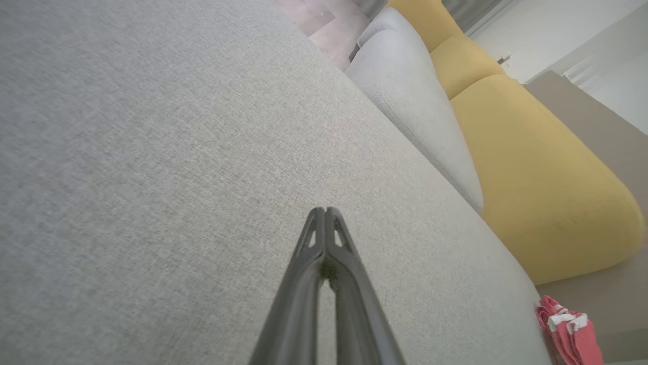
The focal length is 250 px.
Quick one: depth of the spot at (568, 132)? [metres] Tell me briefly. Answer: The spot at (568, 132) is at a depth of 0.868 metres.
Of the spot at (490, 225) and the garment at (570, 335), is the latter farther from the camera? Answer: No
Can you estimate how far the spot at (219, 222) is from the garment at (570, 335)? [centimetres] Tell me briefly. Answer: Between the garment at (570, 335) and the spot at (219, 222), the distance is 59.1 centimetres.
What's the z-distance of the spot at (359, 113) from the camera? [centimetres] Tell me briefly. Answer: From the viewpoint of this photo, the spot at (359, 113) is 34.0 centimetres away.
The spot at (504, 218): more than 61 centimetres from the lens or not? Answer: Yes
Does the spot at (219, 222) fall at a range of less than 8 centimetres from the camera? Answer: No
